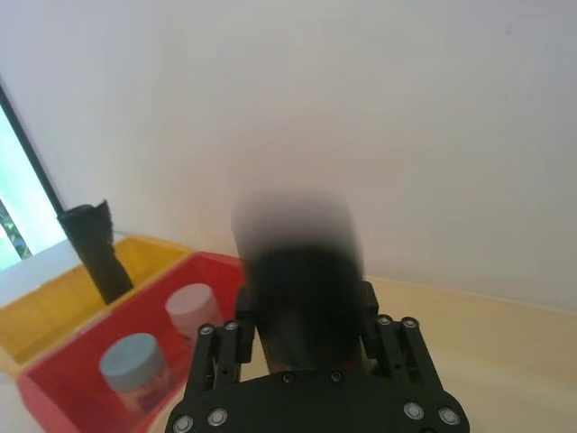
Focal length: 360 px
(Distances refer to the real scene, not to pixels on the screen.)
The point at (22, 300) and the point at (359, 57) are 0.537 metres apart.
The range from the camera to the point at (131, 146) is 0.631 metres.
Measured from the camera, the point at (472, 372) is 0.325 metres away.
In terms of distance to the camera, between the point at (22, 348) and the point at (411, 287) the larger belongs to the point at (22, 348).
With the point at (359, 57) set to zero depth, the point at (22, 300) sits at 0.163 metres.
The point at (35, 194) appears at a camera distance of 1.070 metres.
